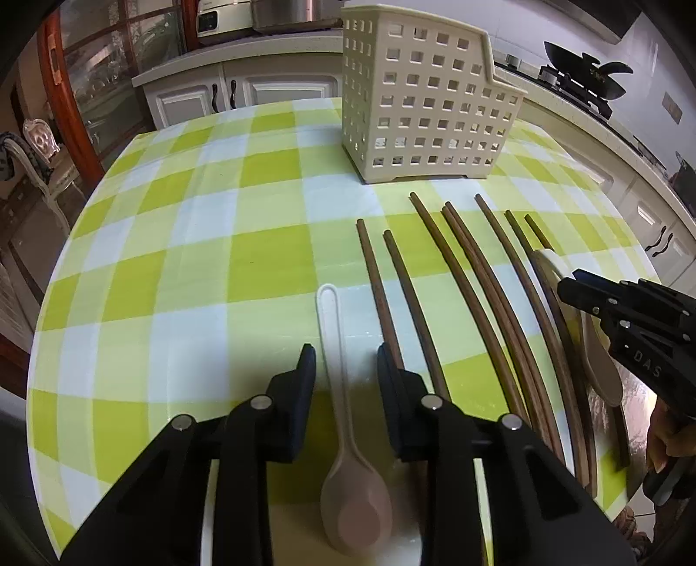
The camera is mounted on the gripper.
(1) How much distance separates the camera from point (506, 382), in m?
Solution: Point (506, 382) sits about 0.129 m away.
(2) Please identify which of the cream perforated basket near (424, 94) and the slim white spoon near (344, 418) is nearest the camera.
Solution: The slim white spoon.
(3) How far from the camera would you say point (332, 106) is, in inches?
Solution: Its depth is about 12.5 in.
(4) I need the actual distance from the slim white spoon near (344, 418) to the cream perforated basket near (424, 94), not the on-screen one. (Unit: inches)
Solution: Best guess: 8.3 in.
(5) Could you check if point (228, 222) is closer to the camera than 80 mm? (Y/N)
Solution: N
